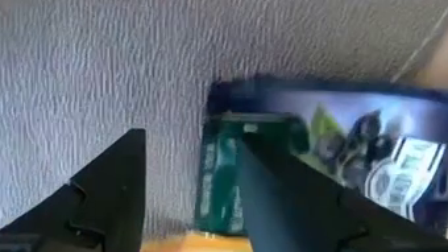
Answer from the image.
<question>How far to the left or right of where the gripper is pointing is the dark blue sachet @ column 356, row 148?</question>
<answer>4.1cm to the right</answer>
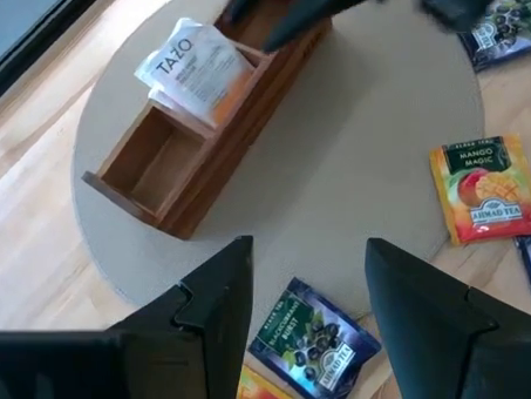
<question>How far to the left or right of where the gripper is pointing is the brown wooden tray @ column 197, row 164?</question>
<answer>7.5cm to the left</answer>
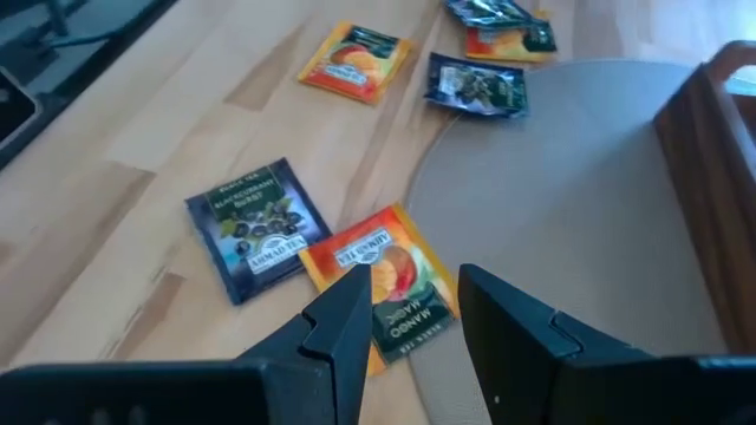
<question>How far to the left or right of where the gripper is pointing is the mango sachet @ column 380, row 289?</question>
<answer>1.3cm to the left</answer>
